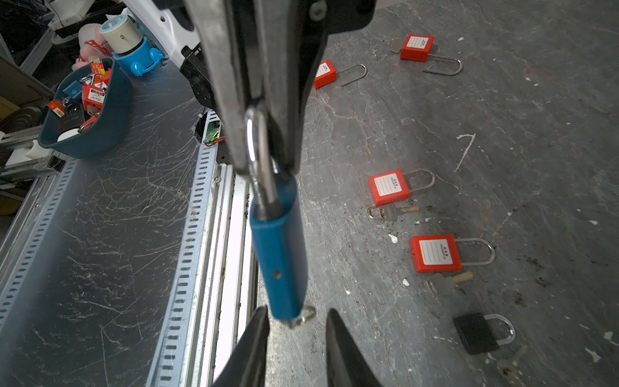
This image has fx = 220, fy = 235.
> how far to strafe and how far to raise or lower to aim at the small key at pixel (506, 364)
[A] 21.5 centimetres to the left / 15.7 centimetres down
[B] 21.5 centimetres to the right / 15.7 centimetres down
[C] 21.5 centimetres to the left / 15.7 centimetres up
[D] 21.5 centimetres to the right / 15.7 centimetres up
B
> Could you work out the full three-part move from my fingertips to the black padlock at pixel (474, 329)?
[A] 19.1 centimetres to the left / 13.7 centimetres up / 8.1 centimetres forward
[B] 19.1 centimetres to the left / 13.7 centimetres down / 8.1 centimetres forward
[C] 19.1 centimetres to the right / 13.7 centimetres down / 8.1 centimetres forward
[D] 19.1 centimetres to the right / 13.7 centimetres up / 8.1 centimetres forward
C
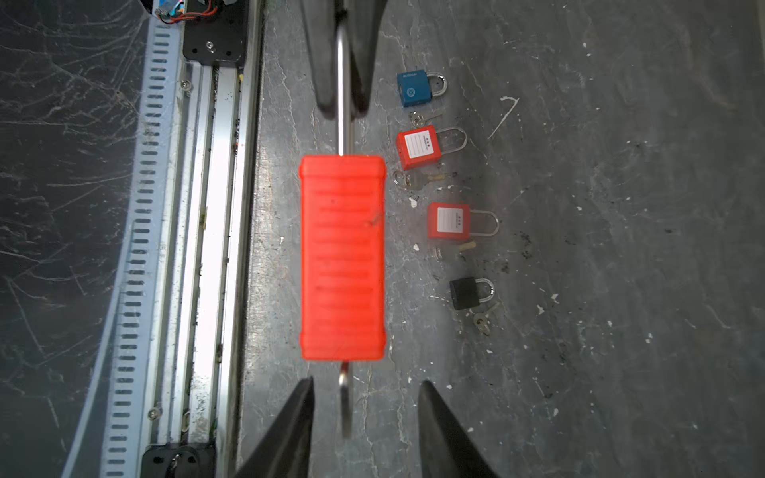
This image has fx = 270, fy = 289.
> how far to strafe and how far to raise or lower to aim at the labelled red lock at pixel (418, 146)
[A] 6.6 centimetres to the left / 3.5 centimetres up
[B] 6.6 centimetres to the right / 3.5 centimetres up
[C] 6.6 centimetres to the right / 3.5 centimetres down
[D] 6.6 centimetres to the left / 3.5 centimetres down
B
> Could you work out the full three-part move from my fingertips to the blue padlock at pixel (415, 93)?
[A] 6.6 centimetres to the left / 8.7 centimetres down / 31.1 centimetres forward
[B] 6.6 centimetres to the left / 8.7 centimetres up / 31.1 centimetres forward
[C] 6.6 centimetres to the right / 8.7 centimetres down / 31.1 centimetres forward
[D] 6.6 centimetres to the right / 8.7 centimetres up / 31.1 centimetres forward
D
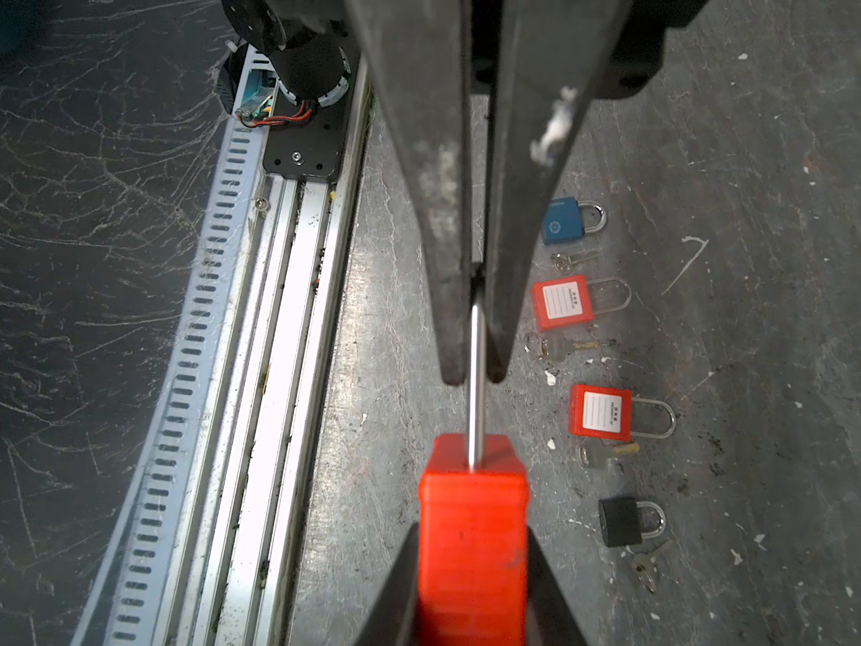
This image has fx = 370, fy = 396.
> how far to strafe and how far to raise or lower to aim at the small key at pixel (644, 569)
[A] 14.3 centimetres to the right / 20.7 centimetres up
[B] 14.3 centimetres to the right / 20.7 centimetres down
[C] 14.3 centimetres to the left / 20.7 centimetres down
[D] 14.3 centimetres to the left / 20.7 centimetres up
B
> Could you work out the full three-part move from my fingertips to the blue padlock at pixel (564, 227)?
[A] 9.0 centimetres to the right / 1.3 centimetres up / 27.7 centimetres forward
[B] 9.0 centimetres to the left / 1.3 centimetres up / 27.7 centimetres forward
A
